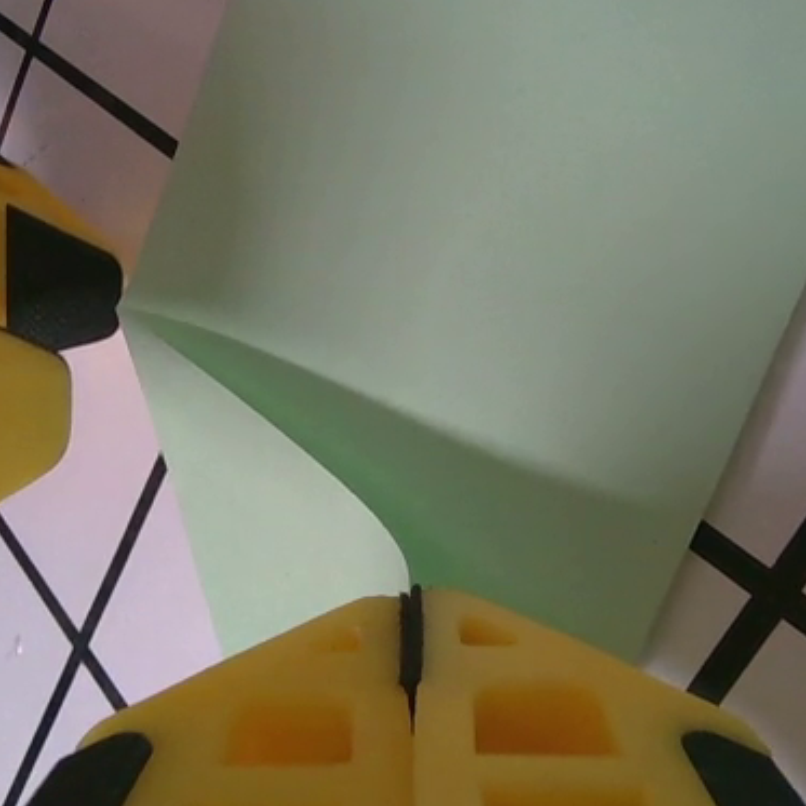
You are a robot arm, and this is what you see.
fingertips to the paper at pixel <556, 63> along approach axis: 5.4 cm
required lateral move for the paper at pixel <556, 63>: right
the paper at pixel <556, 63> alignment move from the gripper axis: 2.0 cm to the right; 5.3 cm up
